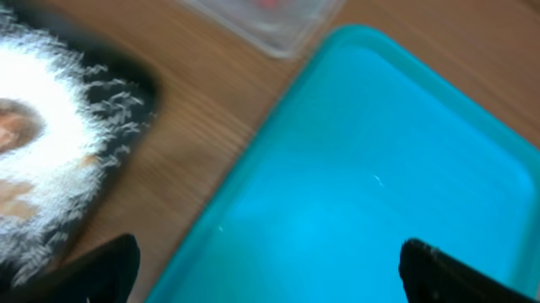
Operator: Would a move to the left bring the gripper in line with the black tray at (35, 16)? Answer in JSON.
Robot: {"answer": true}
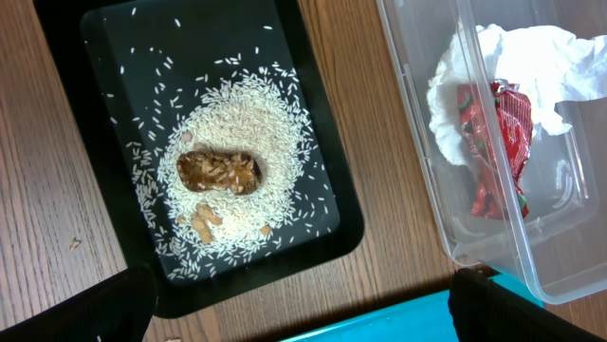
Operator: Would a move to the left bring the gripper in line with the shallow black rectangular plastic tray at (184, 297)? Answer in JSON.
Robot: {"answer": true}
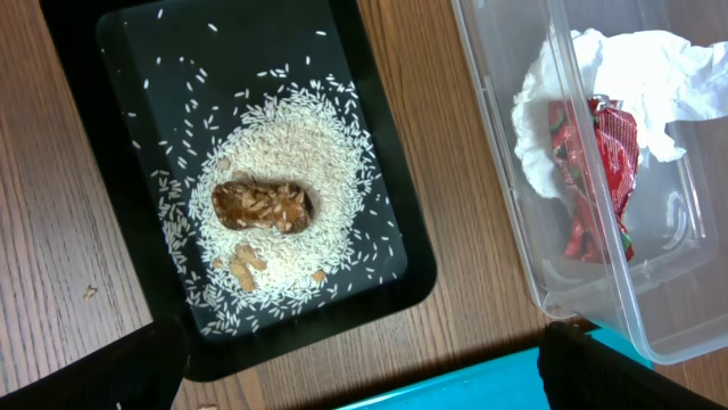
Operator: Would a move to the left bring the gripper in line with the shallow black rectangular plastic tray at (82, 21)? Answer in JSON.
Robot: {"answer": true}
